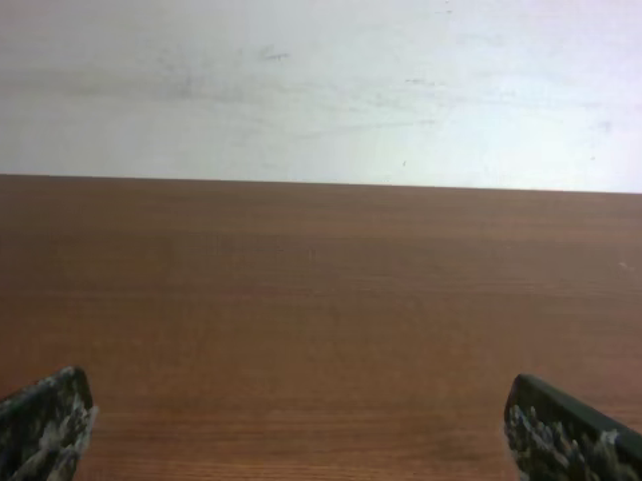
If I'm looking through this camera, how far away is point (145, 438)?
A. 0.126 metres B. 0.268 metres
B
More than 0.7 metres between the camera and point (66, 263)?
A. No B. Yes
A
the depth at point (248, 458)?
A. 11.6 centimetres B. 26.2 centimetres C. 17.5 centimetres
B
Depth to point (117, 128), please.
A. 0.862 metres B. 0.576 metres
B
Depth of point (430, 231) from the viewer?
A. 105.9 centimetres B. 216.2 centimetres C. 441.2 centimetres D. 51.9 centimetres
D
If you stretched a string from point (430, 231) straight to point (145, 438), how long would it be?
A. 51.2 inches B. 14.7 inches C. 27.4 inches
B
